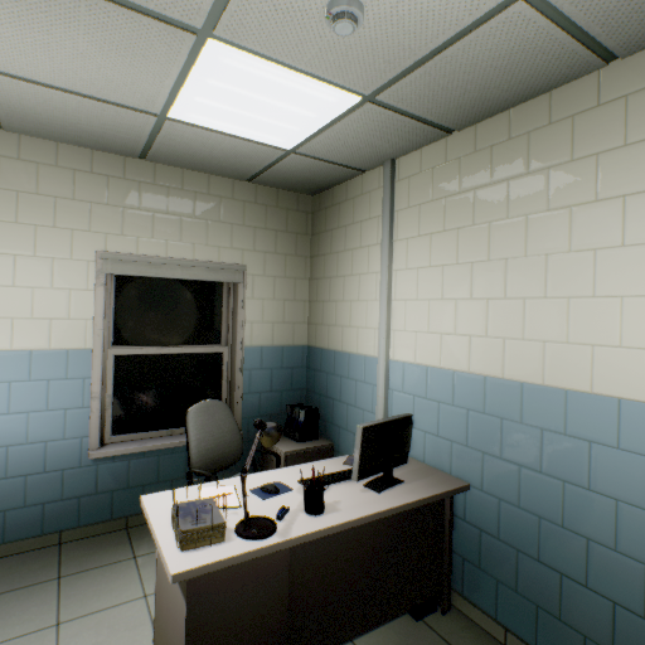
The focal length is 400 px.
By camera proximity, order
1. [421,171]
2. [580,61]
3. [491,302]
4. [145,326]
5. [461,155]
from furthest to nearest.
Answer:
[145,326] → [421,171] → [461,155] → [491,302] → [580,61]

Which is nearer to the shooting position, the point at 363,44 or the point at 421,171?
the point at 363,44

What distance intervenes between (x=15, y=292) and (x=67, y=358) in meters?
0.64

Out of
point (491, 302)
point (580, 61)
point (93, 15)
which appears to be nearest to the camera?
point (93, 15)

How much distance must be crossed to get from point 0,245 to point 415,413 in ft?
11.4

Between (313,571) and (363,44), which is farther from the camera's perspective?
(313,571)

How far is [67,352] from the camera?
335 cm

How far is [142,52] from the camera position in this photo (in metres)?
2.03

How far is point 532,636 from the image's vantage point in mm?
2385

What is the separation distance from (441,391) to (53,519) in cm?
330

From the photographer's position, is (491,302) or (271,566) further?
(491,302)

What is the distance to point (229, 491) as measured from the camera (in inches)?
96.9

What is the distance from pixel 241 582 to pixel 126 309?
8.77 ft

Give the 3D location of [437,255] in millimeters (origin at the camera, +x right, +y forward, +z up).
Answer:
(856, 2985, 507)

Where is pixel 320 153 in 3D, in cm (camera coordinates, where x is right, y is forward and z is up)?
(-2, 328, 140)

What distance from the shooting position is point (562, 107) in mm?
2230

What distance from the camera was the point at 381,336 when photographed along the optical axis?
11.3 feet

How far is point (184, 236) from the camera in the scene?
3.81m

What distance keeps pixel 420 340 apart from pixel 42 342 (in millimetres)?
3024

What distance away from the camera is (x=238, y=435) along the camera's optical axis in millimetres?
3482

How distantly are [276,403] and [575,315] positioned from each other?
9.98 ft

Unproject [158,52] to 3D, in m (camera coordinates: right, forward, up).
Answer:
(-0.85, 2.03, 1.40)

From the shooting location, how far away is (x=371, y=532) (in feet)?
7.86
